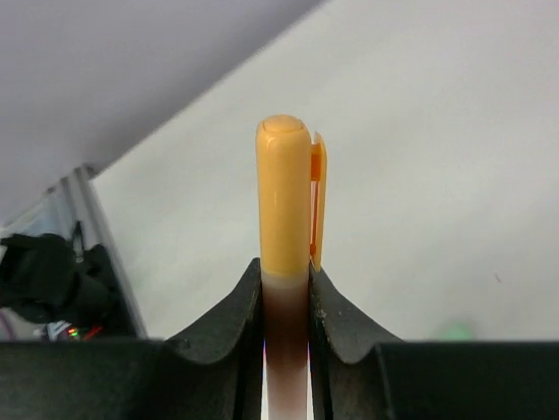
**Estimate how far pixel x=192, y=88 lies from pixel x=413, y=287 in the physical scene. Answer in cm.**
Approximately 54.9 cm

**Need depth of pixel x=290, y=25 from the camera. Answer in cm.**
Approximately 76.1 cm

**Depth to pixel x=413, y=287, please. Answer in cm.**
Approximately 39.8 cm

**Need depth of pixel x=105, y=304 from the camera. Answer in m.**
Approximately 0.508 m

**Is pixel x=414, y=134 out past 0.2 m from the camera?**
Yes

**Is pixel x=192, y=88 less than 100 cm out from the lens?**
Yes

